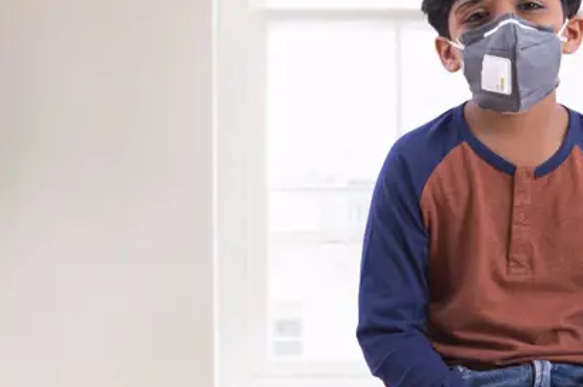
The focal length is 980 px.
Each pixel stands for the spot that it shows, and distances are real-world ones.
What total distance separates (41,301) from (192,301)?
15.6 inches

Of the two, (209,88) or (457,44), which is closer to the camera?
(457,44)

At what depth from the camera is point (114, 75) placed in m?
2.55

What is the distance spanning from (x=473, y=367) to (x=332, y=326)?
1516 millimetres

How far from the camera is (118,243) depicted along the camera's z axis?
8.37 ft

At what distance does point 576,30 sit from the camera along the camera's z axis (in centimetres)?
137

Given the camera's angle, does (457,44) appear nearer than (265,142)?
Yes

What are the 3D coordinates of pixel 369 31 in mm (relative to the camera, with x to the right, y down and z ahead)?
(219, -455, 2772)

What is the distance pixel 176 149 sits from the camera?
8.39 ft

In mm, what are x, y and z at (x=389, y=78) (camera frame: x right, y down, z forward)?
(275, -323, 2771)

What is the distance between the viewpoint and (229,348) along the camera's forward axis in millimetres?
2682

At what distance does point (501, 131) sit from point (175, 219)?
136 cm

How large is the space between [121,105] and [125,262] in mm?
412

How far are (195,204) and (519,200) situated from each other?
1.39 metres

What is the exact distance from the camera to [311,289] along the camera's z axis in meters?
2.77

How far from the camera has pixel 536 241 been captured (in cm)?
128

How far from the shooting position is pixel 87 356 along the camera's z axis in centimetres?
255

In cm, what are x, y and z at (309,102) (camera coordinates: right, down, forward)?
(5, -26, 277)

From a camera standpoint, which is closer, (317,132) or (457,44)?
(457,44)

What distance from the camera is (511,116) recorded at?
136 centimetres

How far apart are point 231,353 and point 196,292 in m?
0.24
